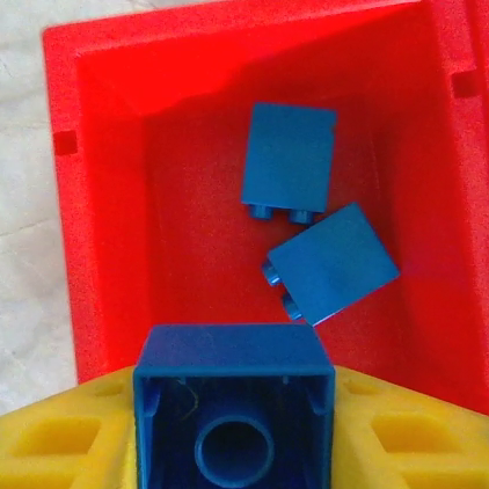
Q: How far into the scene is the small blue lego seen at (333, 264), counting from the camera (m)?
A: 0.166
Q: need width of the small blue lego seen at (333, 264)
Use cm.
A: 3.8
